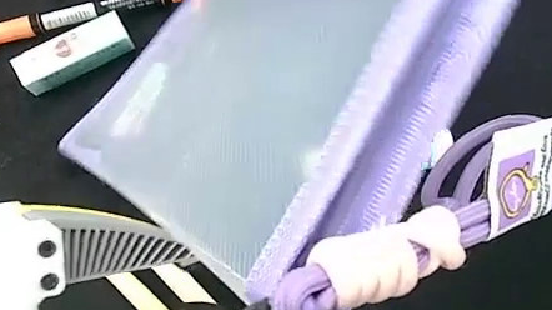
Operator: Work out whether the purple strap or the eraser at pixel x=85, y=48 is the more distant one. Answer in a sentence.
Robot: The eraser sits farther back.
